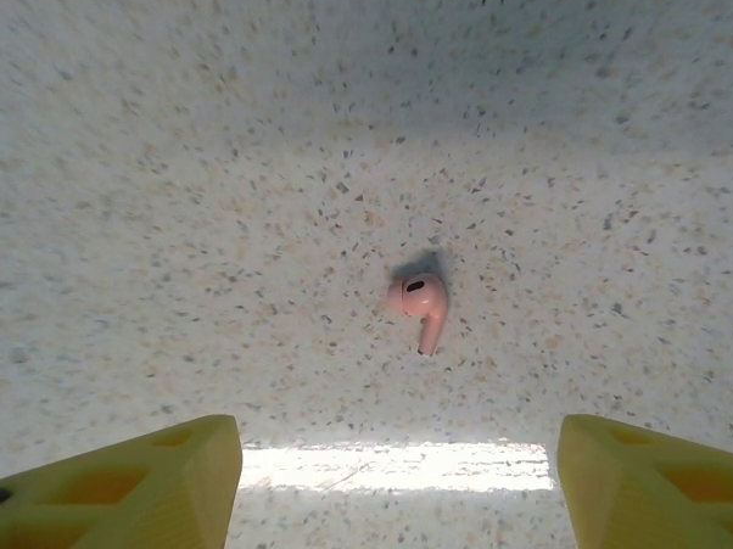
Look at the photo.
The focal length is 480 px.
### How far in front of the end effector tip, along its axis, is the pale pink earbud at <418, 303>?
Something like 0.079 meters.

